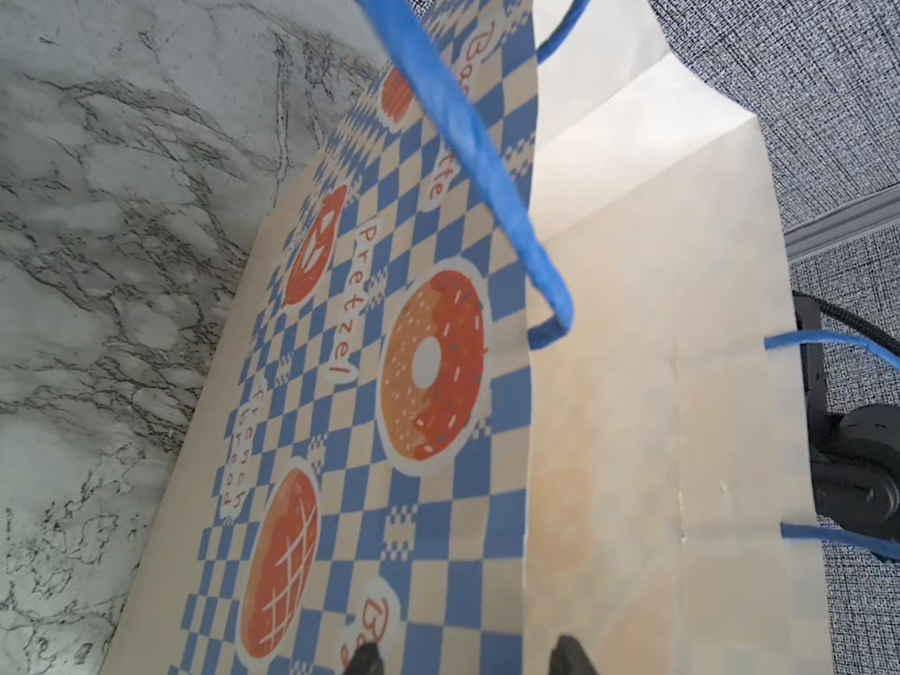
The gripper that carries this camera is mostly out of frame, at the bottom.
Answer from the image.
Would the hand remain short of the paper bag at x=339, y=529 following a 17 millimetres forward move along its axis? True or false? True.
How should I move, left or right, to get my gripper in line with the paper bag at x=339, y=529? Left.
